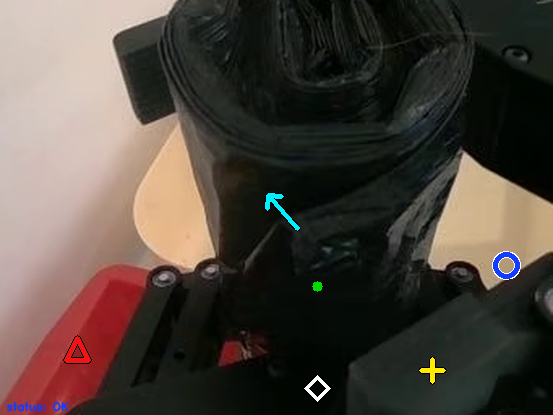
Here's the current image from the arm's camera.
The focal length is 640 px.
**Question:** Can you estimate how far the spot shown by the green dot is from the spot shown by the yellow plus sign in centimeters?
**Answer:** 2.8 cm

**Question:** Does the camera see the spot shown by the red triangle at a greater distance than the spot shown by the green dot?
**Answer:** yes

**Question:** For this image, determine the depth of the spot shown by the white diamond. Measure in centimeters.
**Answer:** 11.7 cm

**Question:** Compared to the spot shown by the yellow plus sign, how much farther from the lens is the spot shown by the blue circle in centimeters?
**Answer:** 35.2 cm

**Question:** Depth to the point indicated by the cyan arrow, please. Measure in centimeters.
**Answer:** 9.4 cm

